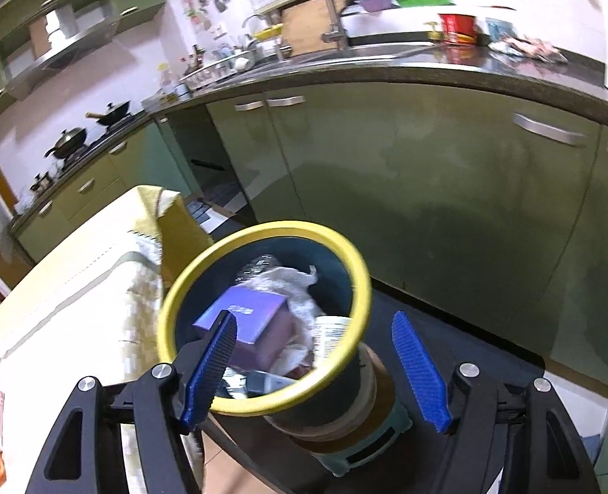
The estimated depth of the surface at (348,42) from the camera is 90 cm.
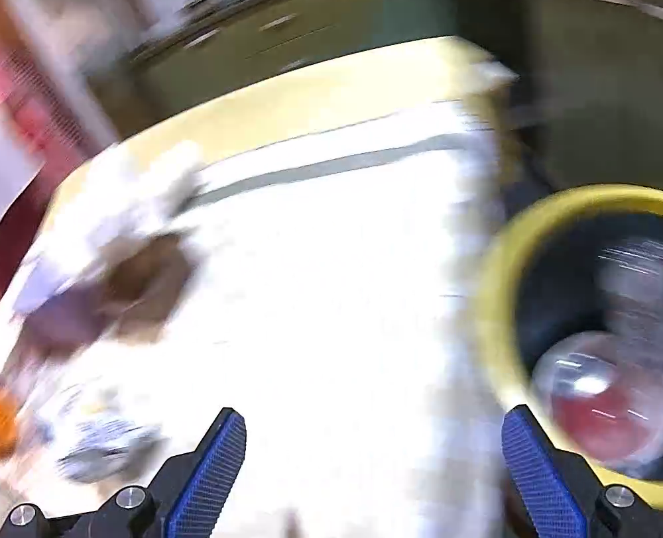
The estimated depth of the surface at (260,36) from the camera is 157 cm.
